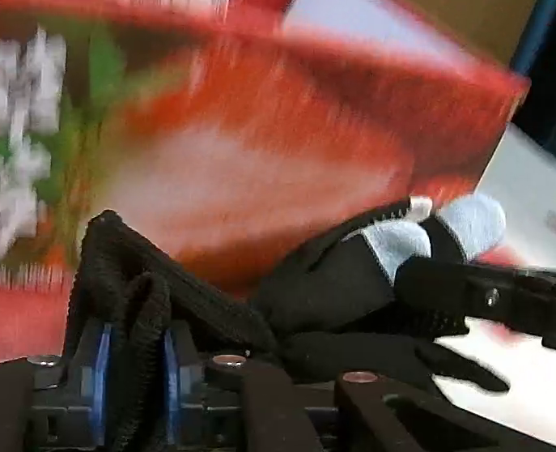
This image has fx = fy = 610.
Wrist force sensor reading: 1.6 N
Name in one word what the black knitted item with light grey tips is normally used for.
Warmth
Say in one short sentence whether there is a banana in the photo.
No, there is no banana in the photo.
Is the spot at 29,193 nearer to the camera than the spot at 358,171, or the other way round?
spot at 29,193
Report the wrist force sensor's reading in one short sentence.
The wrist force sensor reads 1.6 N.
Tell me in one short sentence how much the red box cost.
I can't tell from the photo how much the red box cost.
